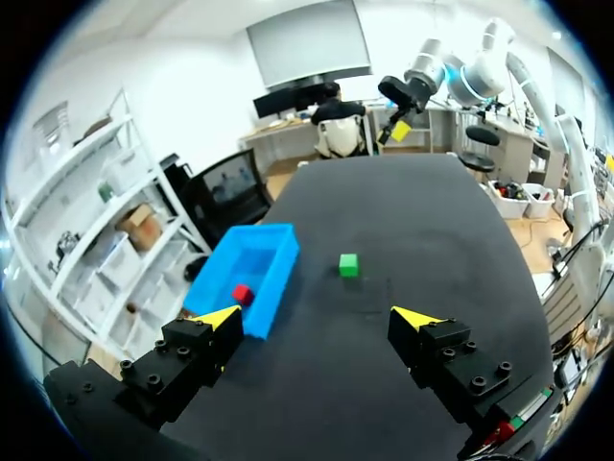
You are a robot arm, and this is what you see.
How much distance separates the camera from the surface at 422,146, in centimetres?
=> 253.9
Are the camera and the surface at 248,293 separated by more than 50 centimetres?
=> Nope
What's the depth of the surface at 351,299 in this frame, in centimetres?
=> 33.0
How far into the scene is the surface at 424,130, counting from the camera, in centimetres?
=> 208.9
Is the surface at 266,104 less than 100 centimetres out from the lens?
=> Nope
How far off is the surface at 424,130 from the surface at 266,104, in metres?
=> 2.280
